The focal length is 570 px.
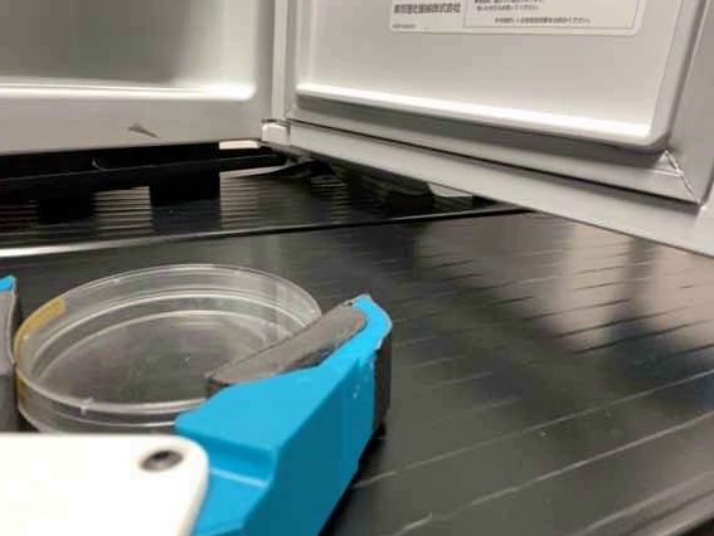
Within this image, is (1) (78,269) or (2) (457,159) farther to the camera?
(2) (457,159)

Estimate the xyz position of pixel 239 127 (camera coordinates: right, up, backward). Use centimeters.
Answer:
(-10.2, 12.3, -49.0)

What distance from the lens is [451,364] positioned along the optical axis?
0.220 m

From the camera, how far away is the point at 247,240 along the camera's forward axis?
13.91 inches

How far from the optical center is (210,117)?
0.462 metres

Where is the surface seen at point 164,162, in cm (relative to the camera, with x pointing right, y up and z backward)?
(-14.8, 8.1, -43.2)

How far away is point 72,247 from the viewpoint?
32.2 cm

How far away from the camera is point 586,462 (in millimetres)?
170

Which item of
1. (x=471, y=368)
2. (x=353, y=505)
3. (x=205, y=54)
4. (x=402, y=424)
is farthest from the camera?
(x=205, y=54)

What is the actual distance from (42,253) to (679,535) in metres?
0.311

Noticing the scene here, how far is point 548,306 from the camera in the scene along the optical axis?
0.934 ft

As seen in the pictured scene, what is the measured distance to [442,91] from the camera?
0.343 m

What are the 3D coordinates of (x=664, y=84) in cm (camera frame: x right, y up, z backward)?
(12.9, 7.7, -24.1)

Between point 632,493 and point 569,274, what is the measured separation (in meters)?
0.192

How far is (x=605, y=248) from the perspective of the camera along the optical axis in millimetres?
394

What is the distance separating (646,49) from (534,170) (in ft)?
0.251

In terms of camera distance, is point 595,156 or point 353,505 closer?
point 353,505

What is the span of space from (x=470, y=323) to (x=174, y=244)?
0.603ft

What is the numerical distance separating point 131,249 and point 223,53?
258 mm

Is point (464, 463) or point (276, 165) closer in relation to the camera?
point (464, 463)

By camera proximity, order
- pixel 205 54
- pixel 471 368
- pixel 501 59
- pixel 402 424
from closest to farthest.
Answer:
1. pixel 402 424
2. pixel 471 368
3. pixel 501 59
4. pixel 205 54

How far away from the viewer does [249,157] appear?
1.640ft

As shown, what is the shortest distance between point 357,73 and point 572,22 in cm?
17.1
